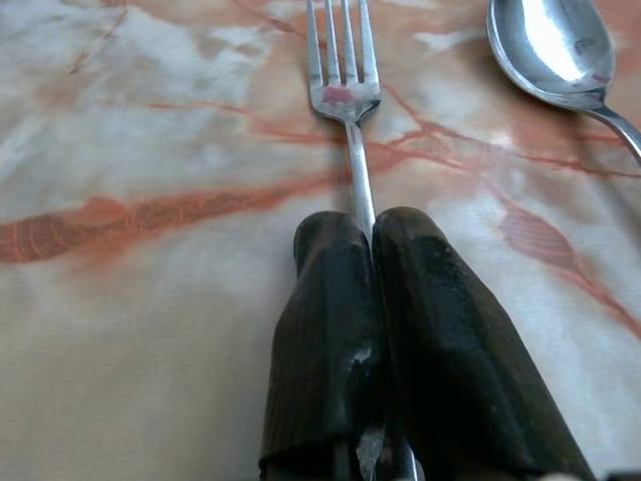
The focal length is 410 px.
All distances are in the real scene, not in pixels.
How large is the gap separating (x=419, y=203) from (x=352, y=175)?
0.072 ft

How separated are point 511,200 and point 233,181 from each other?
8.1 cm

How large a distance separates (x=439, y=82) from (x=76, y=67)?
0.137m

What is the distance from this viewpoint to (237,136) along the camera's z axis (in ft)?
0.433

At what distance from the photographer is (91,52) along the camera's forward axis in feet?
0.528

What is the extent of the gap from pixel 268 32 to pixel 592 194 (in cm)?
12.9

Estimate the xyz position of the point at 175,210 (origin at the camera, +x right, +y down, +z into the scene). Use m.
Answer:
(-0.042, -0.007, 0.117)

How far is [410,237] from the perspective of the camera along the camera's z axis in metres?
0.075

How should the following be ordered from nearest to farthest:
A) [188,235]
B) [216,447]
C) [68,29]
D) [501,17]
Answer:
[216,447] < [188,235] < [501,17] < [68,29]

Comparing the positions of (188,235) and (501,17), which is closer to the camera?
(188,235)

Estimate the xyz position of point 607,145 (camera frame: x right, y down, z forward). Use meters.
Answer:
(0.091, -0.028, 0.130)

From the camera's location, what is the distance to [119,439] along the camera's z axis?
0.086m

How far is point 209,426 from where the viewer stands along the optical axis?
0.282 feet

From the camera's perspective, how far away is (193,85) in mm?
147

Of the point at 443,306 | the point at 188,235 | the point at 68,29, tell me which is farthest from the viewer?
the point at 68,29

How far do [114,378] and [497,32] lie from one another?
161mm

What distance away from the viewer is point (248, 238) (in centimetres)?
11.0

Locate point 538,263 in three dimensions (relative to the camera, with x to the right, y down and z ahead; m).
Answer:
(0.056, 0.007, 0.104)

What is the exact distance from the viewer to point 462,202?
0.116 m

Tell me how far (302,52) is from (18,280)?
0.119m

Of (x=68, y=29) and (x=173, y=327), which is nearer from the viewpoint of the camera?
(x=173, y=327)

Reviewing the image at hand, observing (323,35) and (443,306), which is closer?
(443,306)

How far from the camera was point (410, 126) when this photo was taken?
13.1 cm
